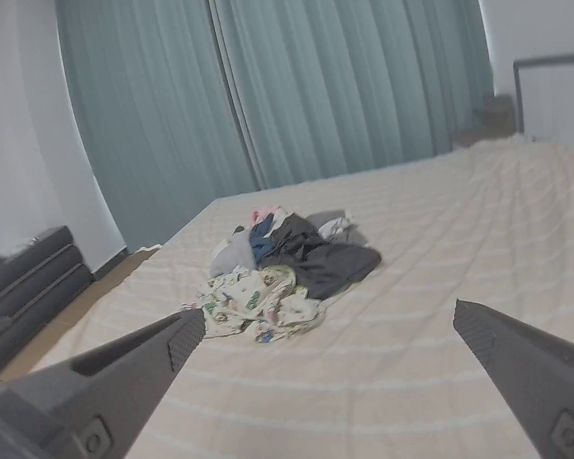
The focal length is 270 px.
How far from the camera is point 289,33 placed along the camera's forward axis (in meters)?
1.38

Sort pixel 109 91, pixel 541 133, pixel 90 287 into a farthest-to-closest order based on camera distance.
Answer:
pixel 90 287
pixel 109 91
pixel 541 133

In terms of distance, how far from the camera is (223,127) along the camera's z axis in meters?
1.77

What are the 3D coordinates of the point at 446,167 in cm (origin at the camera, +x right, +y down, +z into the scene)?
(74.2, -26.7, 108.4)

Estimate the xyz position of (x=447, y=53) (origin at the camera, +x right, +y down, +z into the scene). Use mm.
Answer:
(991, -1071, 1239)

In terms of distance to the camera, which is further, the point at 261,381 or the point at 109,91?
the point at 109,91

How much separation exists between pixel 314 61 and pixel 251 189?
0.99m

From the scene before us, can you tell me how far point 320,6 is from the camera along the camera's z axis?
1264 mm

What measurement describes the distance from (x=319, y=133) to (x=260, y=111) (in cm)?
42.2

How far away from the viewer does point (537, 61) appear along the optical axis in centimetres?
75.3

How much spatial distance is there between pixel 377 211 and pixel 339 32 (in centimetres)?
118.3

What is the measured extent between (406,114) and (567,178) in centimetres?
112.8

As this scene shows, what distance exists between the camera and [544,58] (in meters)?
0.70

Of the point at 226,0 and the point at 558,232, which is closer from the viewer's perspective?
the point at 558,232

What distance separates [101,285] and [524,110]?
3253 millimetres

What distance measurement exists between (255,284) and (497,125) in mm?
1663

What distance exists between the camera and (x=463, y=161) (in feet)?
3.52

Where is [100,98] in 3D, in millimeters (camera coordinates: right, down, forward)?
(-1619, -1016, 1863)

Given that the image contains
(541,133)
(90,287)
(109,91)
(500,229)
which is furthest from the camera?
(90,287)

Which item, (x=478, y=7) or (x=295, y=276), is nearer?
(x=295, y=276)

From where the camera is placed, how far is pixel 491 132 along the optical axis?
1.27 metres

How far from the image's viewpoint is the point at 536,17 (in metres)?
0.64

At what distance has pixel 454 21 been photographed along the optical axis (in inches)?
44.42
